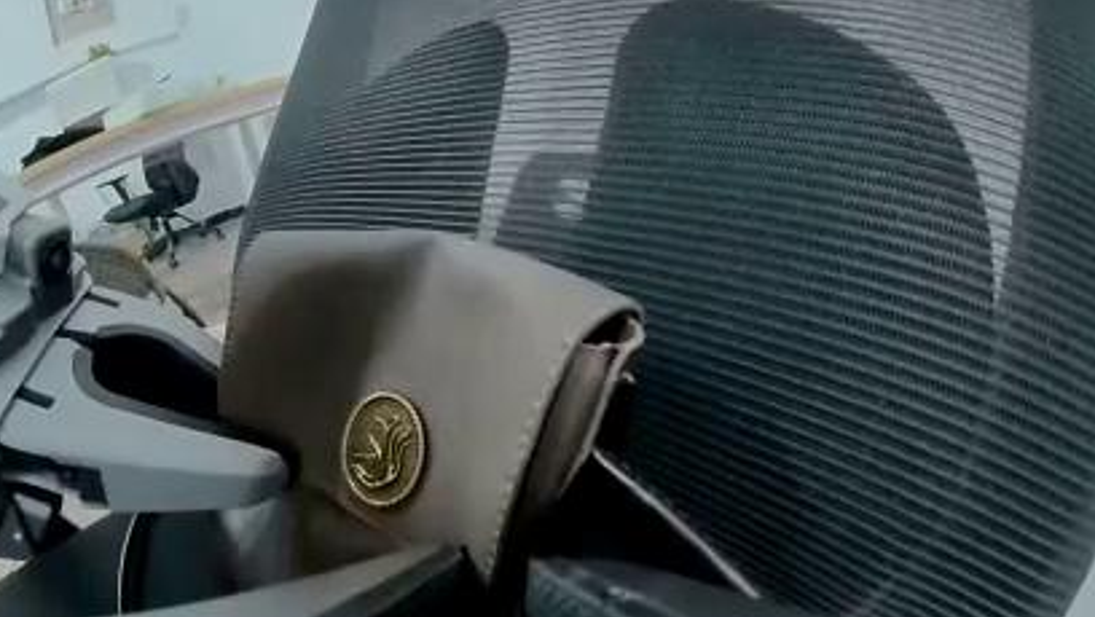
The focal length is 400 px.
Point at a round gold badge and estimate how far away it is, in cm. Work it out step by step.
Pixel: (379, 446)
Endpoints: (383, 393), (383, 511)
Size in pixels = 511 - 393 = 118 px
Physical size ≈ 3.8 cm
Depth = focal length · physical size / size in pixels = 400 · 3.8 / 118 = 12.9 cm
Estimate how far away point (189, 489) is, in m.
0.110
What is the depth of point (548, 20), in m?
0.142
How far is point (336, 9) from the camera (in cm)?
23.7
